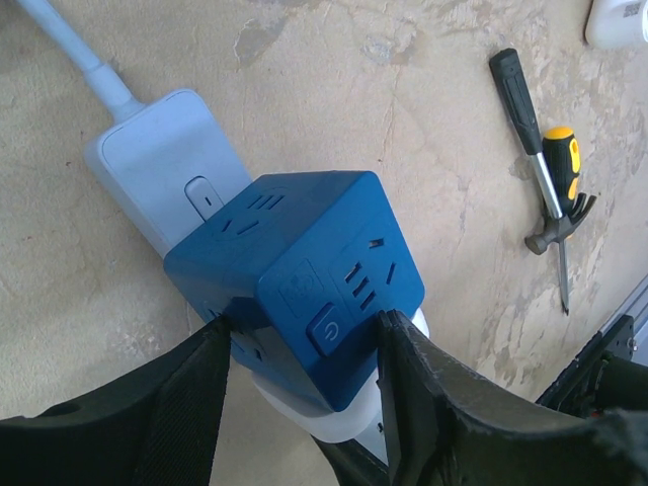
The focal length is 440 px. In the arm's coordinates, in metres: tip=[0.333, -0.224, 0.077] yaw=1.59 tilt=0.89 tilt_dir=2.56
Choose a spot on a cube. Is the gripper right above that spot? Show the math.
Cube: at (301, 254)
Spot straight below the gripper: (309, 318)
Error right in the image ≈ -0.014 m
Error up in the image ≈ 0.026 m
Image right, in the arm's axes = (cos(yaw), sin(yaw)) = (cos(1.59), sin(1.59)) = (-0.019, 1.000)
Image up, in the arm's axes = (-sin(yaw), cos(yaw)) = (-1.000, -0.019)
Move = error right × image right + error up × image up = -0.014 × (-0.019, 1.000) + 0.026 × (-1.000, -0.019) = (-0.026, -0.014) m
Target = tip + move = (0.333, -0.224) + (-0.026, -0.014) = (0.307, -0.238) m
Distance to move = √((-0.026)² + (-0.014)²) = 0.030 m
Lined up (within 0.02 m)? 0.030 ≥ 0.02, so no
